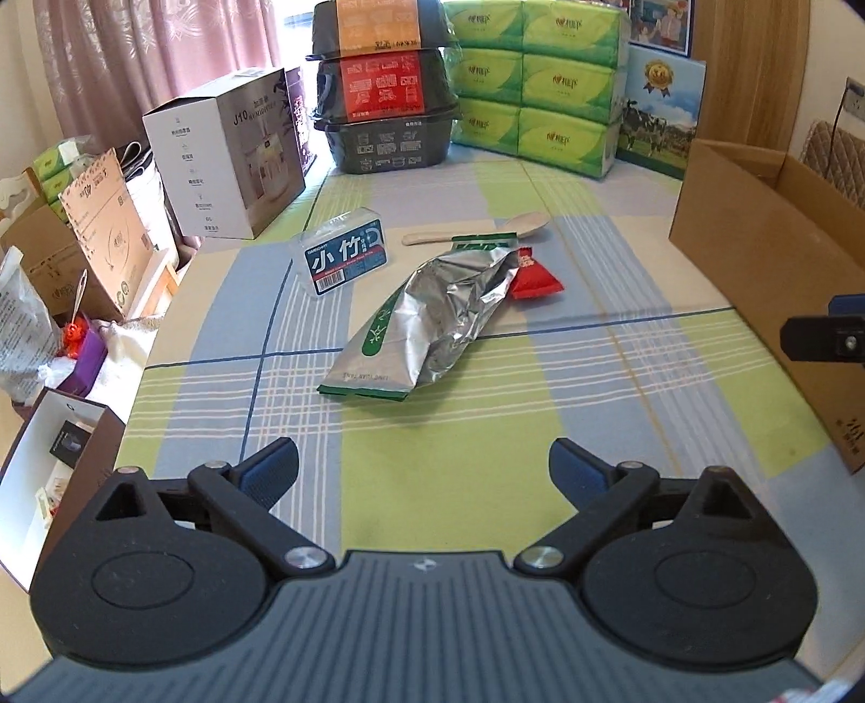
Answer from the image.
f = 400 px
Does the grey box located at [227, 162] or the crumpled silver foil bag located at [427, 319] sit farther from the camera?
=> The grey box, I'd say.
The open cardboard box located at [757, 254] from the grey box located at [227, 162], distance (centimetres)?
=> Best guess: 53.3 centimetres.
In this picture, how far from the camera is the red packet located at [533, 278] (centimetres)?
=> Estimated at 32.8 centimetres.
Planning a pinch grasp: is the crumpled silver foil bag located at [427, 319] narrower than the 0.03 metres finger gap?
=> no
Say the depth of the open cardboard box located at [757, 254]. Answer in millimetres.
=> Estimated at 268 millimetres.
